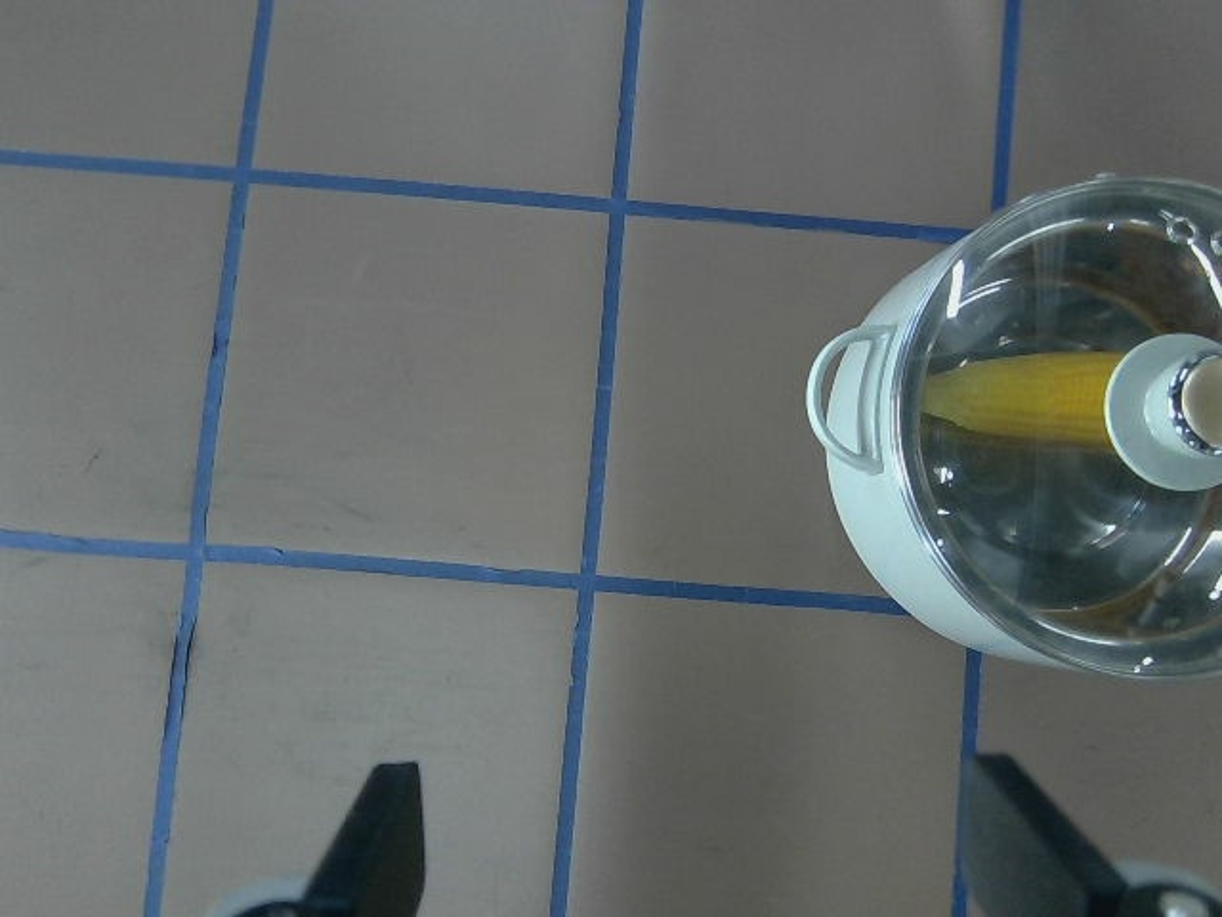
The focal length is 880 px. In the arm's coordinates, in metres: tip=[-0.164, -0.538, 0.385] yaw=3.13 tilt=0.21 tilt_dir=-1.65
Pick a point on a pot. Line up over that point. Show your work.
Pot: at (871, 518)
Spot straight below the gripper: (629, 617)
Gap right in the image ≈ 0.127 m
Gap up in the image ≈ 0.056 m
Image right, in the arm's axes = (cos(yaw), sin(yaw)) = (cos(3.13), sin(3.13)) = (-1.000, 0.012)
Image up, in the arm's axes = (-sin(yaw), cos(yaw)) = (-0.012, -1.000)
Move = gap right · image right + gap up · image up = 0.127 · (-1.000, 0.012) + 0.056 · (-0.012, -1.000) = (-0.128, -0.054) m
Goal = tip + move = (-0.164, -0.538) + (-0.128, -0.054) = (-0.292, -0.592) m
Length of the move = √((-0.128)² + (-0.054)²) = 0.139 m
Already lined up (within 0.02 m)? 0.139 ≥ 0.02, so no
